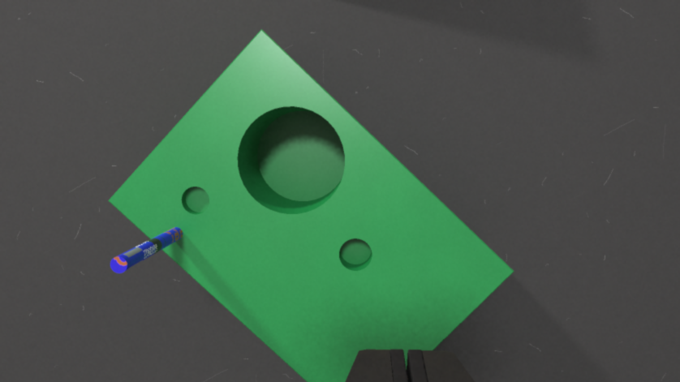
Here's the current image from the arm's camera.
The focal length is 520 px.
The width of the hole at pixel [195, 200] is 1.4 cm.
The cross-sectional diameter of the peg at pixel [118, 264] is 0.7 cm.
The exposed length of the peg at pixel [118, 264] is 6.4 cm.
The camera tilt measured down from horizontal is 83°.
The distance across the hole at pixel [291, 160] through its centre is 5.4 cm.
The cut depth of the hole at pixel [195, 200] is 0.6 cm.
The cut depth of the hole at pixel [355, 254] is 1.3 cm.
